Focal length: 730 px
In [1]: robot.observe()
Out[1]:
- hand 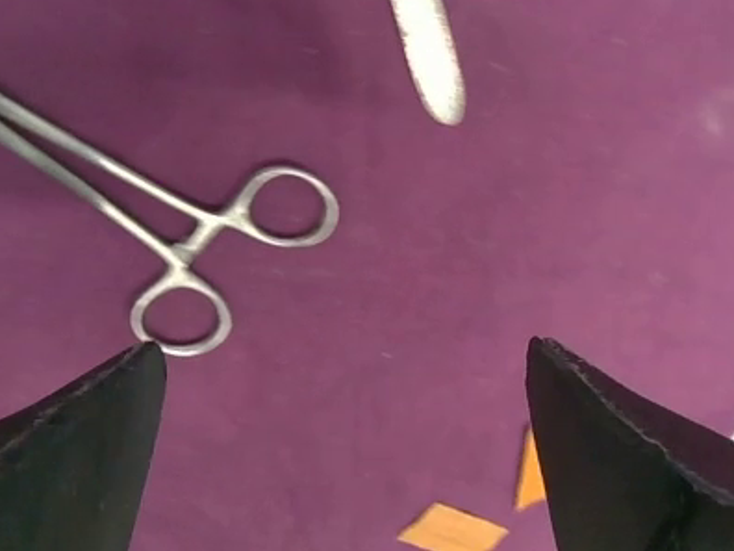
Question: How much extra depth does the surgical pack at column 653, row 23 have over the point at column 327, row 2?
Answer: 1.3 inches

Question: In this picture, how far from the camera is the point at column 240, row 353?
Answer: 8.8 inches

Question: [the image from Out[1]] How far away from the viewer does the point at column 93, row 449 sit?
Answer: 4.4 inches

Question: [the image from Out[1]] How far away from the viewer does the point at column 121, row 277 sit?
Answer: 7.6 inches

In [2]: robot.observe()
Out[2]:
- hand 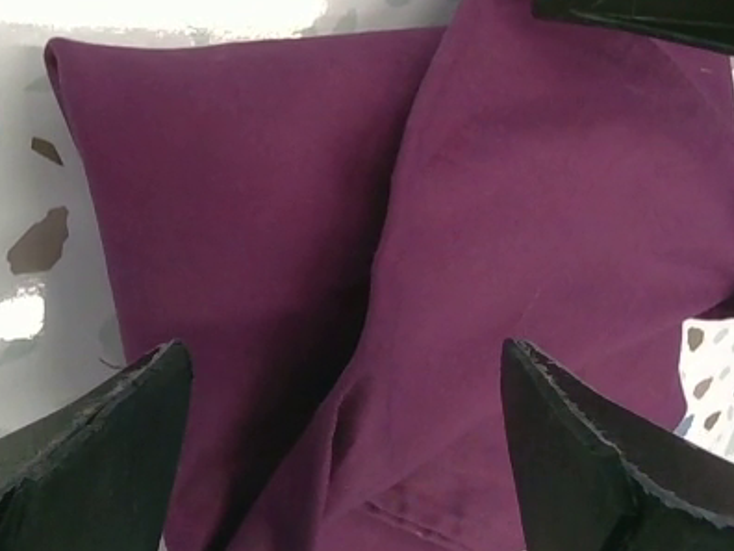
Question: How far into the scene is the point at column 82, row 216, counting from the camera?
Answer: 8.5 inches

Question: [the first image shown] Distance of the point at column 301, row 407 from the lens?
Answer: 9.7 inches

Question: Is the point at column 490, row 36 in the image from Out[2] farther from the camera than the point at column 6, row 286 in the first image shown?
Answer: yes

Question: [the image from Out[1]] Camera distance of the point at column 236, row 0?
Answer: 6.3 inches

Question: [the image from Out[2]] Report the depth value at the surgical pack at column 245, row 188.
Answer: 8.0 inches

